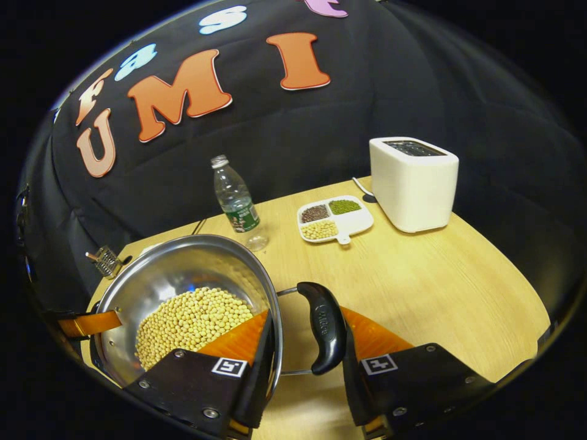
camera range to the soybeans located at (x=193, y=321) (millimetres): 175
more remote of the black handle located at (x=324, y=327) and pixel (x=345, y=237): pixel (x=345, y=237)
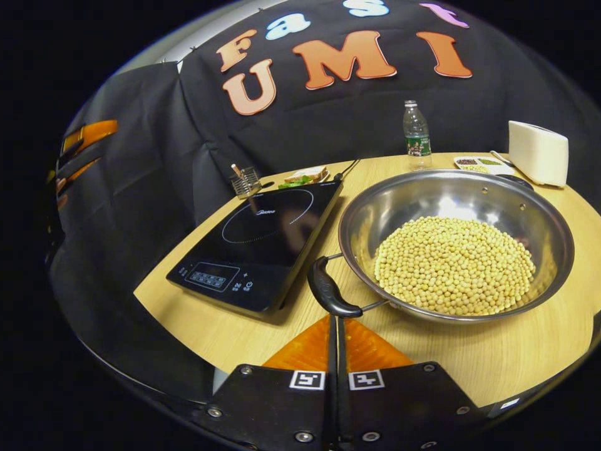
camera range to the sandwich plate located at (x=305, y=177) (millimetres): 497
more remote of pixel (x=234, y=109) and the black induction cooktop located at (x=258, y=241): pixel (x=234, y=109)
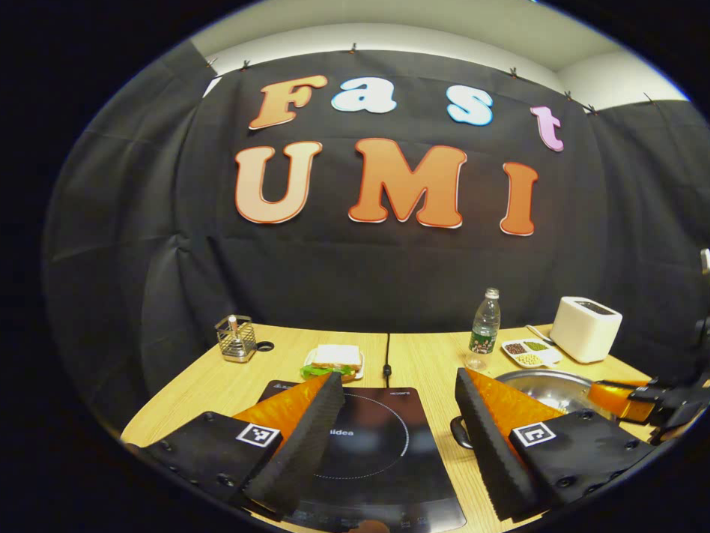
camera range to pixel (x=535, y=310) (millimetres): 713
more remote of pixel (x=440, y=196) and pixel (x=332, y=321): pixel (x=332, y=321)
